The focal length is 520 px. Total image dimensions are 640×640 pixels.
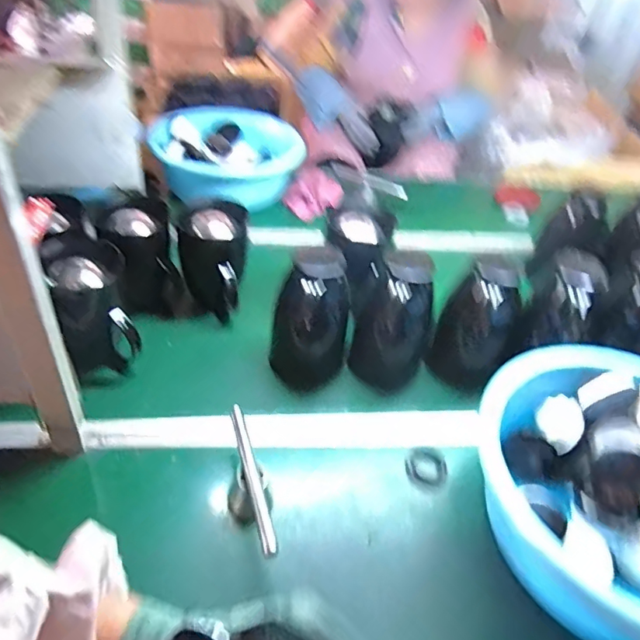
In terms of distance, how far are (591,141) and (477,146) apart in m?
0.397

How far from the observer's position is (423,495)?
715 millimetres

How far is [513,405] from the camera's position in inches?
29.94

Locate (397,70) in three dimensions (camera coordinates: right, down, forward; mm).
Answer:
(214, -695, 1455)

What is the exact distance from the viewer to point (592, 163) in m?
1.370

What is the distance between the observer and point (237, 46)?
2545 millimetres

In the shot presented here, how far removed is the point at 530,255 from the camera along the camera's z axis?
1137mm

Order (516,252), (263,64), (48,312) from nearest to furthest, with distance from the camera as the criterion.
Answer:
(48,312)
(516,252)
(263,64)

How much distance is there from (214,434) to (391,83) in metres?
1.152

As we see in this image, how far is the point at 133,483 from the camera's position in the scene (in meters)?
0.705

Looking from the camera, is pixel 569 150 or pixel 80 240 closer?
pixel 80 240

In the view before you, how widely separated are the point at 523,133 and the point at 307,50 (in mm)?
815

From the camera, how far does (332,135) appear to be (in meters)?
1.448

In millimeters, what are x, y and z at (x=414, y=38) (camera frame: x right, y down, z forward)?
(249, -746, 1386)

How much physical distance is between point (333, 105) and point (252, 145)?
0.298 meters

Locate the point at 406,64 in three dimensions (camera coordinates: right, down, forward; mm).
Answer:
(237, -704, 1440)

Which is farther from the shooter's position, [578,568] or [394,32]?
[394,32]

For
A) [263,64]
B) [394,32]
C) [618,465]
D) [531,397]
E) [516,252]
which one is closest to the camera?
[618,465]

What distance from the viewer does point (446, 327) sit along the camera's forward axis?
33.31 inches

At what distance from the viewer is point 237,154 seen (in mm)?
1136

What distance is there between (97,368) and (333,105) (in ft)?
3.221

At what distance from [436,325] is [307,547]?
39.5 cm

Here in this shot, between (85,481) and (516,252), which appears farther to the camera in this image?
(516,252)
